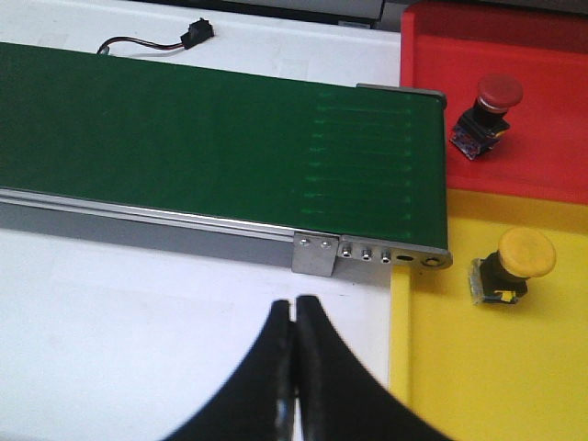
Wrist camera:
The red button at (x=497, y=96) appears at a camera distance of 15.1 inches.
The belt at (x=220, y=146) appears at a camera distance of 14.3 inches.
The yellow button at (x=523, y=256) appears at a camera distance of 12.2 inches.
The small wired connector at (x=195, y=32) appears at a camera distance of 20.5 inches.
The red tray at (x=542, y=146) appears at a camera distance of 17.8 inches.
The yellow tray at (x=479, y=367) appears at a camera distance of 13.4 inches.
